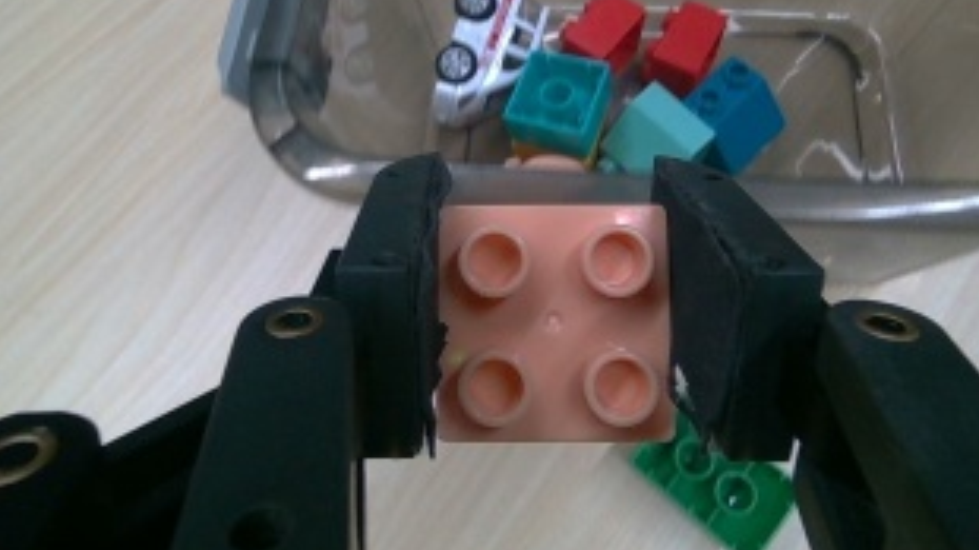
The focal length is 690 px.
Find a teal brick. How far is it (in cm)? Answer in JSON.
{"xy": [658, 128], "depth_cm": 26.2}
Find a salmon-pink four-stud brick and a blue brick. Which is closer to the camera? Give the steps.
Salmon-pink four-stud brick: pixel (551, 270), depth ≈ 9.8 cm
Blue brick: pixel (734, 102), depth ≈ 26.3 cm
Comparison: 9.8 < 26.3
Answer: salmon-pink four-stud brick
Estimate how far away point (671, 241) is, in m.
0.099
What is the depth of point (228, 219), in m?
0.306
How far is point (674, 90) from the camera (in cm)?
28.1
